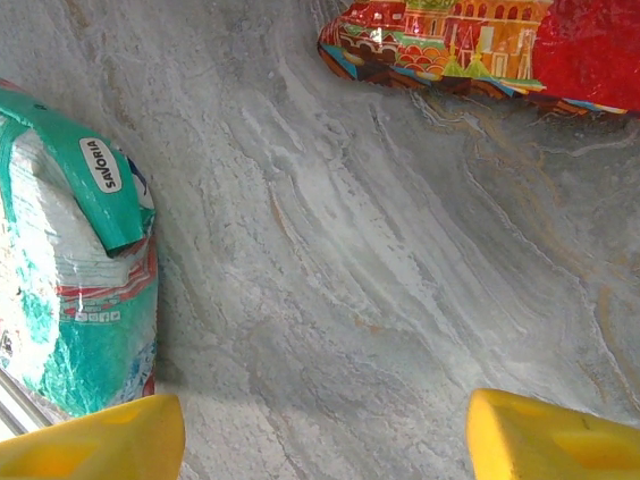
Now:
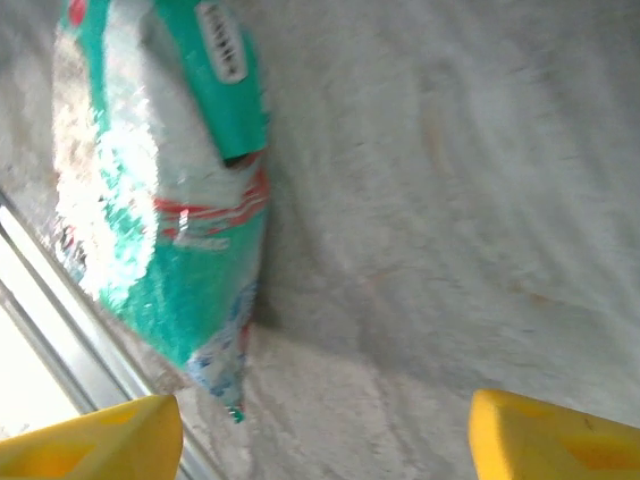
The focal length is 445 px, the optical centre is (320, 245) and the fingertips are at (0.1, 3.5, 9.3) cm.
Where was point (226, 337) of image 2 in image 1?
[129, 393]
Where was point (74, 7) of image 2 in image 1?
out of view
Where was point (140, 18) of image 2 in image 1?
[35, 155]
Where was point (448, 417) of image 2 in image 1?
[329, 438]
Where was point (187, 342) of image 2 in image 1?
[95, 402]
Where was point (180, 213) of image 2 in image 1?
[77, 295]
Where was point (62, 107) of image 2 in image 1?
out of view
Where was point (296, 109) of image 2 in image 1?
[176, 203]
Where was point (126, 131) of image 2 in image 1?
[30, 237]
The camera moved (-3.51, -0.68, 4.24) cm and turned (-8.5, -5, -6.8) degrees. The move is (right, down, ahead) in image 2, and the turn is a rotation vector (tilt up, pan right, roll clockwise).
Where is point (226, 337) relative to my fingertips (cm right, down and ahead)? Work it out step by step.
In image 1: (129, 393)
Lens distortion: small
With the camera's turn undone = (129, 393) rotated by (8.5, 5, 6.8) degrees = (168, 300)
Parallax in x = 168 − 226 = -58 px
Pixels from centre = 168 − 320 = -152 px
Depth = (focal length × move right − pixels from centre × move ahead) / parallax = (445 × (-3.51) − (-152) × 4.24) / (-58) = (-1561.95 − (-644.48)) / (-58) = -917.47 / (-58) = 15.8 cm
Right of the camera = (x − centre x) × depth / focal length = (226 − 320) × 15.8 / 445 = -3.3 cm
Down from the camera = (y − centre y) × depth / focal length = (337 − 245) × 15.8 / 445 = 3.3 cm
Offset = (right, down, depth) − fingertips = (-3.3, 3.3, 15.8) − (0.1, 3.5, 9.3) = (-3.4, -0.2, 6.5) cm
Is that point where the fingertips would close? no
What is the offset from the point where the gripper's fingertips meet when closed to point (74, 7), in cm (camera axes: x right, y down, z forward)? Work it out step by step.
In image 1: out of view, so can't triangulate
Depth ≈ 14.4 cm
Right of the camera ≈ -8.1 cm
Down from the camera ≈ -7.8 cm
Offset = (right, down, depth) − fingertips = (-8.1, -7.8, 14.4) − (0.1, 3.5, 9.3) = (-8.2, -11.3, 5.1) cm
Is that point where the fingertips would close? no
